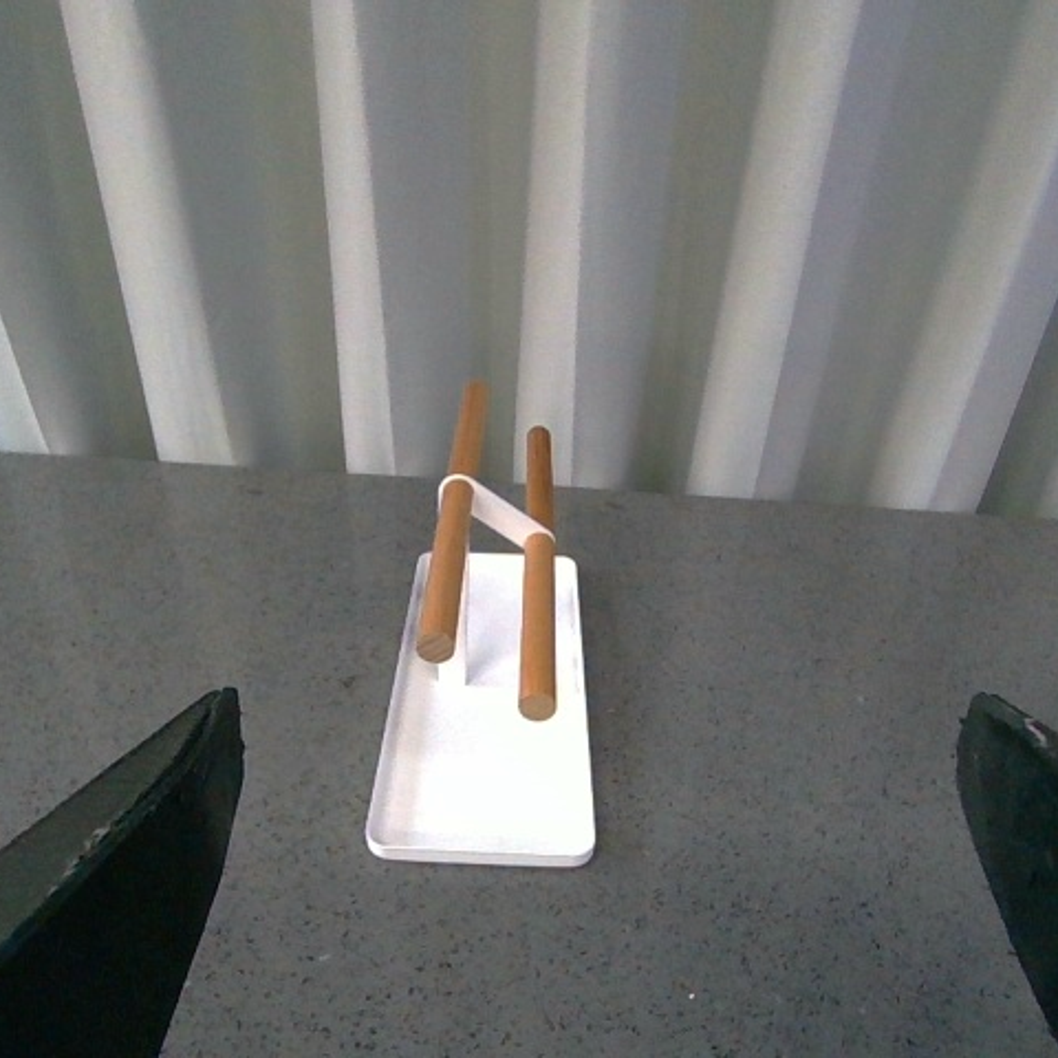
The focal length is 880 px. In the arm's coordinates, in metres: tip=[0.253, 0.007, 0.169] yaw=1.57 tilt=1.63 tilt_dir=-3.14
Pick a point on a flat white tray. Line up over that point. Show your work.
Flat white tray: pixel (481, 794)
Where the gripper would land: below the picture
Error right in the picture ~ -0.017 m
Error up in the picture ~ 0.254 m
Picture right, in the arm's axes = (cos(yaw), sin(yaw)) = (cos(1.57), sin(1.57)) = (0.001, 1.000)
Picture up, in the arm's axes = (-sin(yaw), cos(yaw)) = (-1.000, 0.001)
Move = error right * picture right + error up * picture up = -0.017 * (0.001, 1.000) + 0.254 * (-1.000, 0.001) = (-0.254, -0.017) m
Goal = tip + move = (0.253, 0.007) + (-0.254, -0.017) = (-0.001, -0.010) m
Length of the move = sqrt((-0.254)**2 + (-0.017)**2) = 0.255 m
Lined up already (within 0.02 m)? 0.255 >= 0.02, so no
